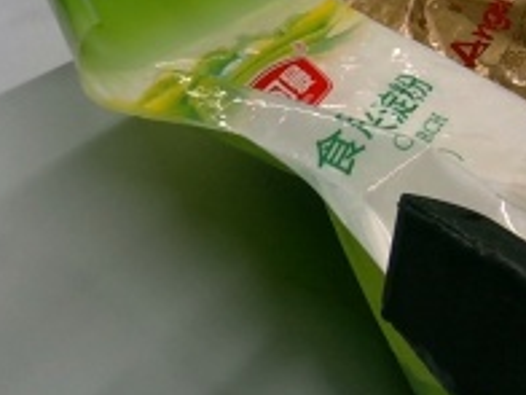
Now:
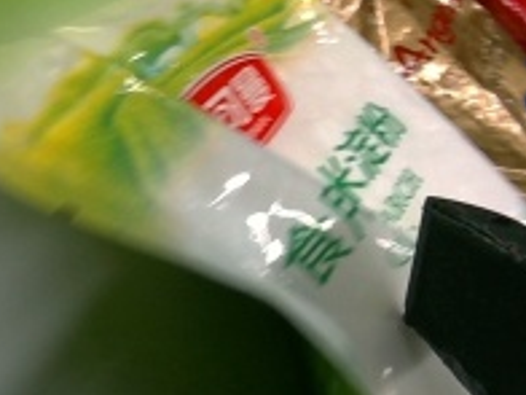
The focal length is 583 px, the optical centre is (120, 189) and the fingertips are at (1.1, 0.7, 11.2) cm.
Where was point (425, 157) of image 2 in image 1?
[451, 103]
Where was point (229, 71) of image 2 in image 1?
[278, 70]
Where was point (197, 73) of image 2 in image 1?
[253, 74]
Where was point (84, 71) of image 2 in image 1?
[166, 78]
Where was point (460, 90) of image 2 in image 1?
[522, 63]
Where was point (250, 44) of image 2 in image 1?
[295, 51]
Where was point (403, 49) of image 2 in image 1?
[459, 44]
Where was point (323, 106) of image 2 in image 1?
[359, 81]
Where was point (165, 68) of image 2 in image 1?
[228, 74]
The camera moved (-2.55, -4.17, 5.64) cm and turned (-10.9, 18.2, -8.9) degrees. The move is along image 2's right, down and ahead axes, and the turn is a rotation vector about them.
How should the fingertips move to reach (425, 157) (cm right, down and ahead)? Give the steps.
In image 1: (451, 103)
Lens distortion: small
Without the rotation = (451, 103) rotated by (10.9, -18.2, 8.9) degrees = (261, 38)
Parallax in x = 261 - 425 = -164 px
Pixels from centre = 261 - 120 = 141 px
Depth = (focal length × move right - pixels from centre × move ahead) / parallax = (583 × (-2.55) - 141 × 5.64) / (-164) = (-1486.65 - 795.24) / (-164) = -2281.89 / (-164) = 13.9 cm
Right of the camera = (x - centre x) × depth / focal length = (425 - 120) × 13.9 / 583 = 7.3 cm
Down from the camera = (y - centre y) × depth / focal length = (157 - 189) × 13.9 / 583 = -0.8 cm
Offset = (right, down, depth) - fingertips = (7.3, -0.8, 13.9) - (1.1, 0.7, 11.2) = (6.2, -1.5, 2.7) cm
Between the fingers? no
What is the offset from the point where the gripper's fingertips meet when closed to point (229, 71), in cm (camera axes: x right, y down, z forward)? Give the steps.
In image 1: (278, 70)
Lens distortion: small
Without the rotation = (278, 70) rotated by (10.9, -18.2, 8.9) degrees = (118, -32)
Parallax in x = 118 - 229 = -111 px
Pixels from centre = 118 - 120 = -2 px
Depth = (focal length × move right - pixels from centre × move ahead) / parallax = (583 × (-2.55) - (-2) × 5.64) / (-111) = (-1486.65 - (-11.28)) / (-111) = -1475.37 / (-111) = 13.3 cm
Right of the camera = (x - centre x) × depth / focal length = (229 - 120) × 13.3 / 583 = 2.5 cm
Down from the camera = (y - centre y) × depth / focal length = (71 - 189) × 13.3 / 583 = -2.7 cm
Offset = (right, down, depth) - fingertips = (2.5, -2.7, 13.3) - (1.1, 0.7, 11.2) = (1.4, -3.4, 2.1) cm
Between the fingers? no
